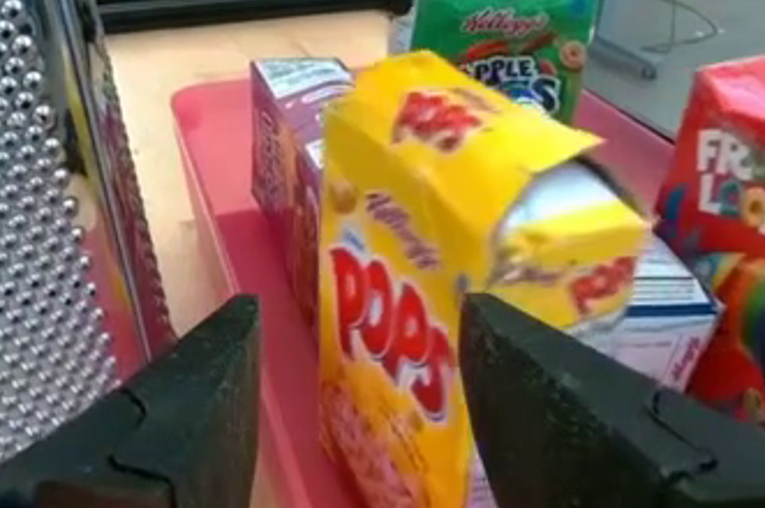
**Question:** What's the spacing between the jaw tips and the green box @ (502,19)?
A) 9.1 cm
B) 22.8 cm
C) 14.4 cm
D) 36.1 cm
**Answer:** B) 22.8 cm

